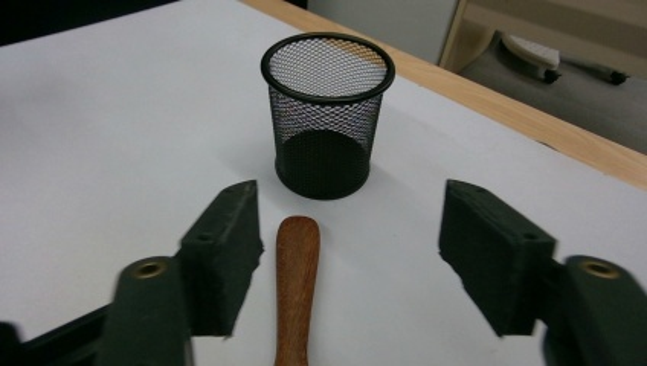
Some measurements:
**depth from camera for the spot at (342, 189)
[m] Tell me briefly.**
Maybe 0.267 m.

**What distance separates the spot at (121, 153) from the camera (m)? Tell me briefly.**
The spot at (121, 153) sits about 0.293 m away.

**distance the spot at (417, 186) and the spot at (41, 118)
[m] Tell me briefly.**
Looks like 0.360 m.

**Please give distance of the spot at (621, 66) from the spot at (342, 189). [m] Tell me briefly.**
It's about 1.303 m.

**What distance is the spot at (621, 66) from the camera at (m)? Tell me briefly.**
I'd estimate 1.069 m.

